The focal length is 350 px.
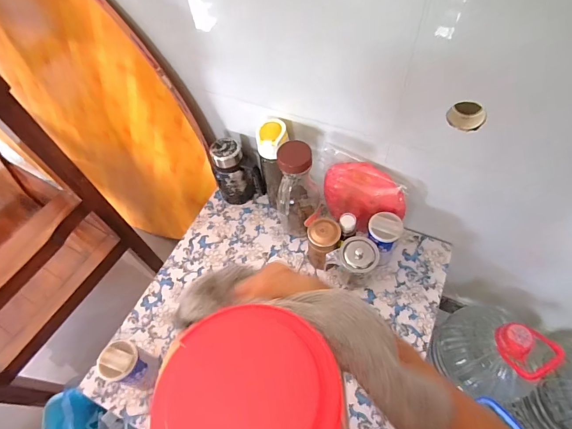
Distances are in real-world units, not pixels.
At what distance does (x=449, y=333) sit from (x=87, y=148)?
1.19 metres

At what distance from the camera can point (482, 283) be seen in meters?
0.87

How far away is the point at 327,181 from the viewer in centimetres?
77.9

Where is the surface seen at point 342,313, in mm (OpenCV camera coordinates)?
(34, 60, 215)

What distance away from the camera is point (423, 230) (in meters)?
0.86

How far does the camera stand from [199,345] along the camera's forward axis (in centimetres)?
19.3

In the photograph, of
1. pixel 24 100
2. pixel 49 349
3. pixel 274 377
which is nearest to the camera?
pixel 274 377

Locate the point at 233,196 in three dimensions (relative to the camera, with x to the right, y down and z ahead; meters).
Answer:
(-0.130, -0.046, 0.879)

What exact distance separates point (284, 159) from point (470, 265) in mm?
553

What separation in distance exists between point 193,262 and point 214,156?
0.25 metres

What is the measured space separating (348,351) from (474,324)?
775 millimetres

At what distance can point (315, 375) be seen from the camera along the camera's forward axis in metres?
0.17

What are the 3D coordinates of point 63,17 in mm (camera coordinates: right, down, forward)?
(-443, -393, 706)

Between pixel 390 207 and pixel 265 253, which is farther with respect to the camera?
pixel 265 253

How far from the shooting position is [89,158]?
1.19m

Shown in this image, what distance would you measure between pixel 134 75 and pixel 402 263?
2.270 feet

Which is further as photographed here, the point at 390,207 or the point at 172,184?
the point at 172,184

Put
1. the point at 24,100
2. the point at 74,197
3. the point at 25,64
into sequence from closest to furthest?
the point at 74,197, the point at 25,64, the point at 24,100

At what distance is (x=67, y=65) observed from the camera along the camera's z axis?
0.82 m

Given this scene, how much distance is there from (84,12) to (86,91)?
0.24 m

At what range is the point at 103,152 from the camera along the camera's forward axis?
1.11 metres

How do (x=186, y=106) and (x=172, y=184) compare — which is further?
(x=172, y=184)

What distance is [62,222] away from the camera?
0.79m
